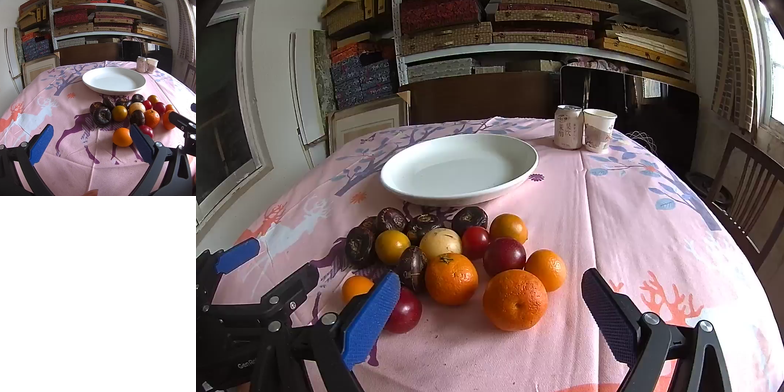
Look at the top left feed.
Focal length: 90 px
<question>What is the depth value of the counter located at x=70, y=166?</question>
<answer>0.126 m</answer>
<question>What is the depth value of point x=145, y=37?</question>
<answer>1.062 m</answer>
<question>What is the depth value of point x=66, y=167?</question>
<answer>0.122 m</answer>
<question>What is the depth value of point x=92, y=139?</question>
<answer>0.178 m</answer>
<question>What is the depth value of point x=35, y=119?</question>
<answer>0.217 m</answer>
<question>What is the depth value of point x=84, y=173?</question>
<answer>0.115 m</answer>
